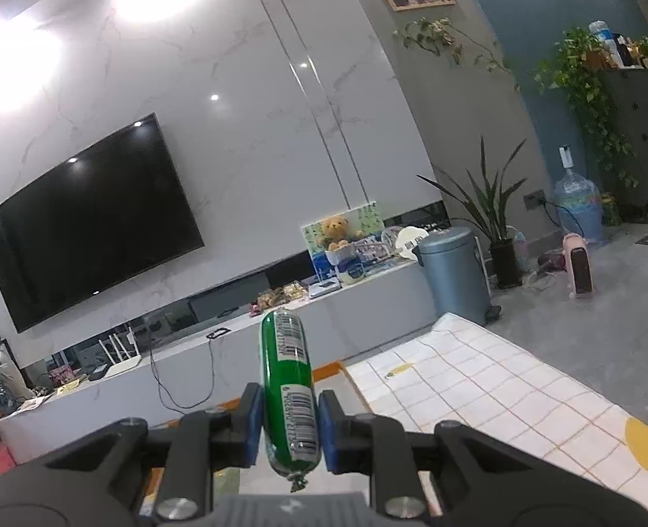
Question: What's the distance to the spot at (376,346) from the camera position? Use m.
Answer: The depth is 1.677 metres.

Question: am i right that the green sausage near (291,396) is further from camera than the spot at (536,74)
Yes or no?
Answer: No.

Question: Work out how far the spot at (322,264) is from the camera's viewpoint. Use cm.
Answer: Estimated at 184.5 centimetres.

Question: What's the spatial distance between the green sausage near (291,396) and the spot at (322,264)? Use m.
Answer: Somewhere around 1.719 metres.

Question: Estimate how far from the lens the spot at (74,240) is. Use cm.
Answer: Estimated at 161.2 centimetres.

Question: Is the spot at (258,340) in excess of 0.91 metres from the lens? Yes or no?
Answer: Yes.

